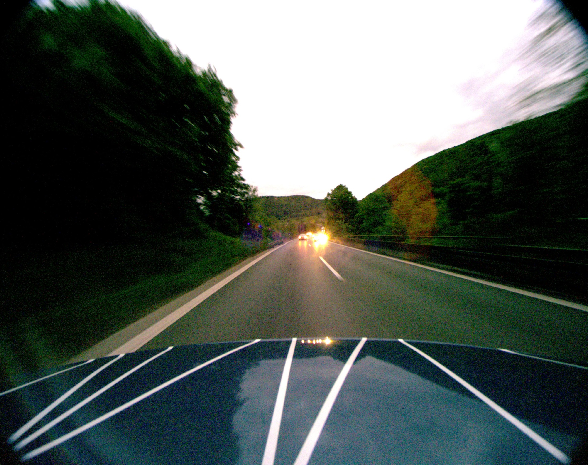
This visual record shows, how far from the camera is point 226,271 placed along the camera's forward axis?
29.8 feet

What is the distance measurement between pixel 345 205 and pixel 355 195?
513cm

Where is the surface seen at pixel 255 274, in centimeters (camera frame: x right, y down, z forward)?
(-162, 162, 851)

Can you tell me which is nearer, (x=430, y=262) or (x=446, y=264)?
(x=446, y=264)

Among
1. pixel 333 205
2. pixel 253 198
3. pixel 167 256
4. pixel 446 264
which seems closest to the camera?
pixel 446 264

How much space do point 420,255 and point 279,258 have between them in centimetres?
807

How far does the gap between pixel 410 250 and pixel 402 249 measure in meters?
0.83

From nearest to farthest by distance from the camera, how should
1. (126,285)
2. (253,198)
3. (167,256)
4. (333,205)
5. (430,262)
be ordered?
(126,285)
(430,262)
(167,256)
(253,198)
(333,205)

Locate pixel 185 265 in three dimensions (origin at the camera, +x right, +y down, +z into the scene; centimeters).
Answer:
(-485, 137, 912)

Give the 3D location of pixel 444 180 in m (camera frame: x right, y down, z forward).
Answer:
(31.46, -11.48, 43.47)

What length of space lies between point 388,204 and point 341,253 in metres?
37.6

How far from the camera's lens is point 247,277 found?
782 centimetres

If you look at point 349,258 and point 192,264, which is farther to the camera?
point 349,258

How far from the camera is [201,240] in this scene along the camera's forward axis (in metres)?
16.5

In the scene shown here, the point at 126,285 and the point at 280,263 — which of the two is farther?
the point at 280,263

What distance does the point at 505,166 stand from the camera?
111 ft

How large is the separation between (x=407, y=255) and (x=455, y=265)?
9.94 ft

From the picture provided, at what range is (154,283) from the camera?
6.48m

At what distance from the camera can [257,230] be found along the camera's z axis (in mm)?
44028

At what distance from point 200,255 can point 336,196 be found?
5794cm

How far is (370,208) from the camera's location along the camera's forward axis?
4734cm

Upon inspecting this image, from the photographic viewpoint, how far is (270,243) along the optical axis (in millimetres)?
24767

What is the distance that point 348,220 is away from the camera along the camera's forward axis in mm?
65354
